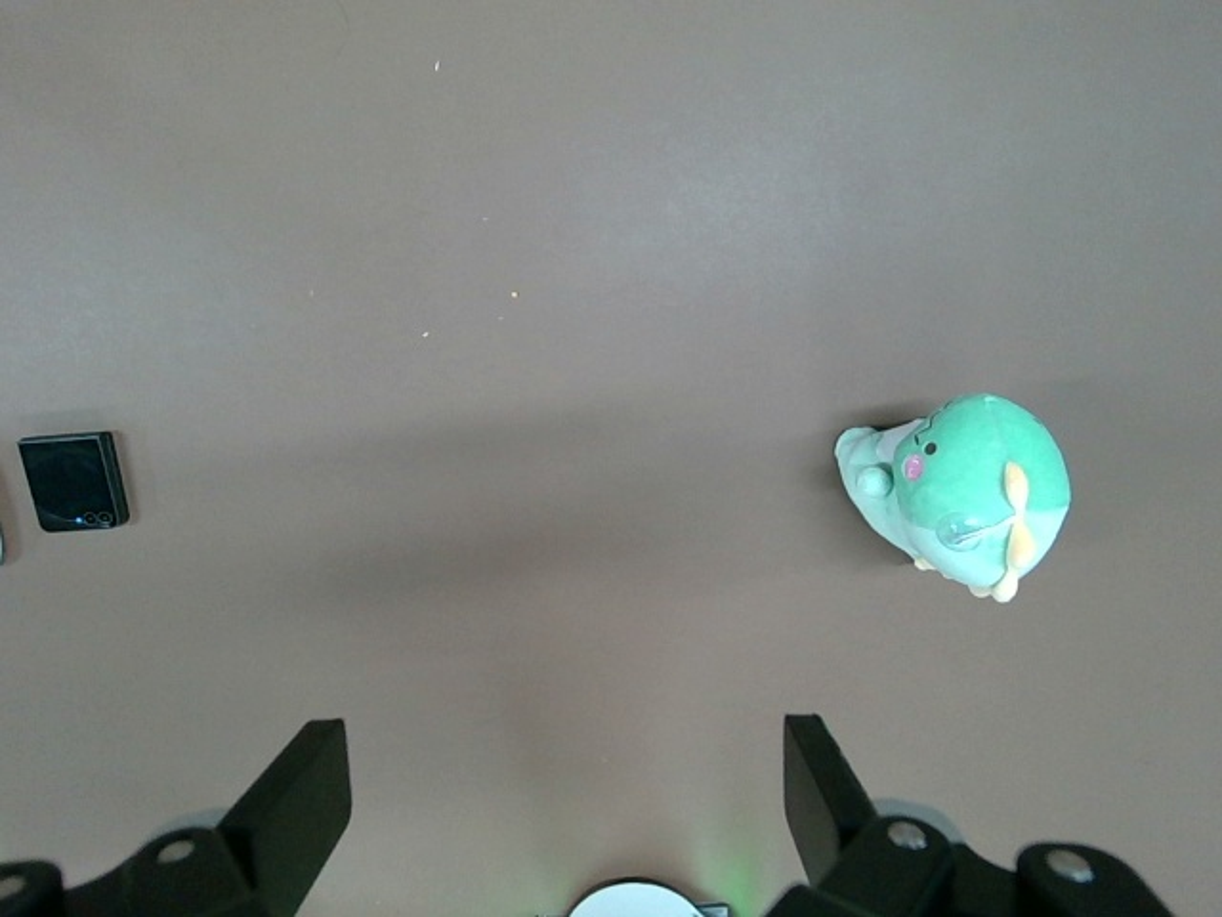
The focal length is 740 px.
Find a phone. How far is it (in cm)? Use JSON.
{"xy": [75, 480], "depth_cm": 62.4}
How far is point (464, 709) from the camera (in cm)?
67.7
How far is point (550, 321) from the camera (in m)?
0.602
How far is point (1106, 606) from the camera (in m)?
0.639
